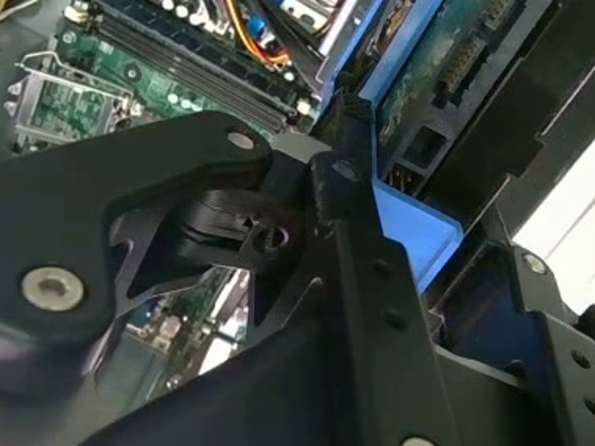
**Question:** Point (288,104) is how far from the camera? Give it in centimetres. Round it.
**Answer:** Estimated at 39 cm.

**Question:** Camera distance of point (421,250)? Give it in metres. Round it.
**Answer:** 0.12 m from the camera.

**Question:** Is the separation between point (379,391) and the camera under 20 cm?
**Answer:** Yes.

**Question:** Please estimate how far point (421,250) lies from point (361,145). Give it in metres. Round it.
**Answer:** Estimated: 0.03 m.

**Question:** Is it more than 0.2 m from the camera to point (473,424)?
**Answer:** No.

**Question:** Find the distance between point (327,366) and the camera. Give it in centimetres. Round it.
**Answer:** It's about 8 cm away.

